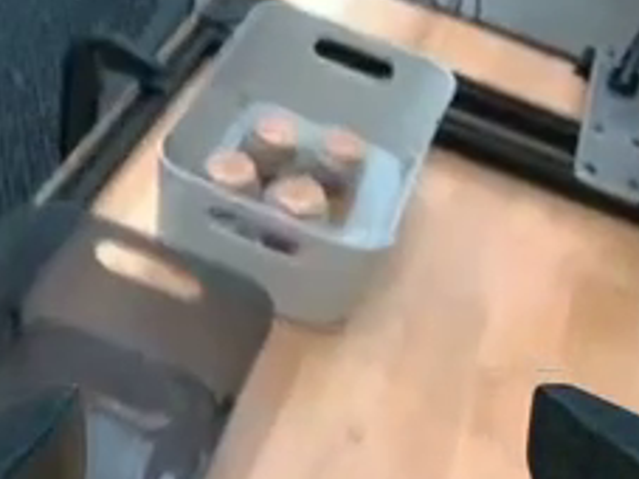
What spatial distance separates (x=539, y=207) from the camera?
0.669 meters

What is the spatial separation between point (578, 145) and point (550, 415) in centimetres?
62.4

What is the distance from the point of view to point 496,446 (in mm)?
511

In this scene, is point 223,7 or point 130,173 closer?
point 130,173

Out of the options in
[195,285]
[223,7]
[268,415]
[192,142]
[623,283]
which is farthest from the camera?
[223,7]

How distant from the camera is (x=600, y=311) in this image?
61.0 cm

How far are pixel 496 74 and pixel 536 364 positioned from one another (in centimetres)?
29.1

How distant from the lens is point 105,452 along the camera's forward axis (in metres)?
0.444

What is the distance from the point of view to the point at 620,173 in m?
0.684

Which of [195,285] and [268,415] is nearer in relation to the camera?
[195,285]

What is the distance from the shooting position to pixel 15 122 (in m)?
0.990

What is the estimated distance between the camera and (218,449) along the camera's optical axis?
464 mm

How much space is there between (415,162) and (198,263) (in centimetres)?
20.8

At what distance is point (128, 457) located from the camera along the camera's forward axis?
0.445 meters

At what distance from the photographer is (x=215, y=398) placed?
0.476m

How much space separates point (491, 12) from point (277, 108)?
1903 mm

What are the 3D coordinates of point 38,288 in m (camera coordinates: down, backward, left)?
(0.026, -0.472, 0.150)

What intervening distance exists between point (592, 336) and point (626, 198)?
127 millimetres

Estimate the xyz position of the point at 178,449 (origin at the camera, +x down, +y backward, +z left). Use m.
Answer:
(0.107, -0.456, 0.072)

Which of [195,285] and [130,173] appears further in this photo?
[130,173]

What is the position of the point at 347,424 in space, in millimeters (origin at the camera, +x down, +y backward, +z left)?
(100, -495, -14)

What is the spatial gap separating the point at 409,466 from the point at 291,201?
158 mm

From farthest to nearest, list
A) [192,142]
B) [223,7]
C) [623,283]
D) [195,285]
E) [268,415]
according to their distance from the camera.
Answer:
[223,7], [623,283], [192,142], [268,415], [195,285]
